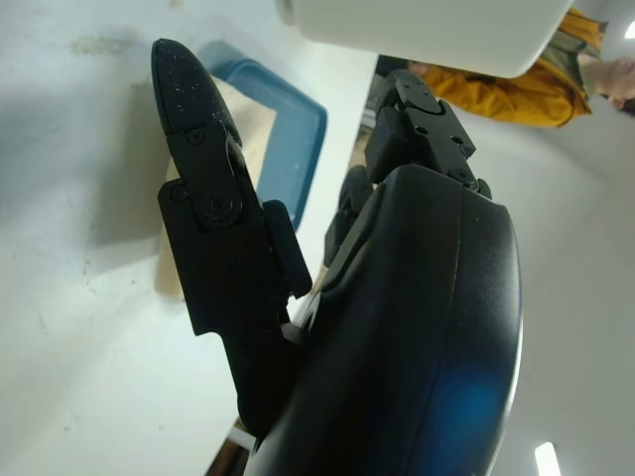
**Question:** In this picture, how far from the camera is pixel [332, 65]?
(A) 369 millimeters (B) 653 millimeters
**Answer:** A

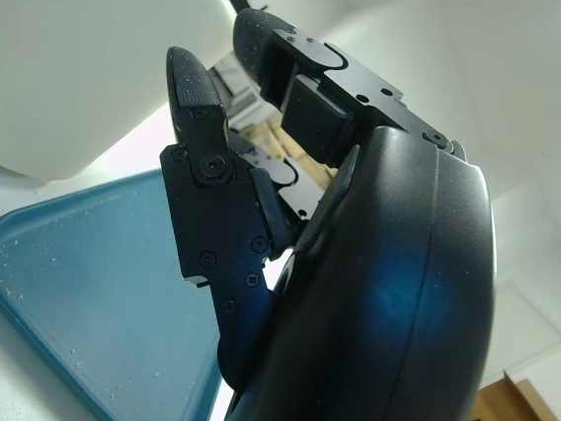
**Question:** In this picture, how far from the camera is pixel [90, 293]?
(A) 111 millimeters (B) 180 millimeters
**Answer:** B

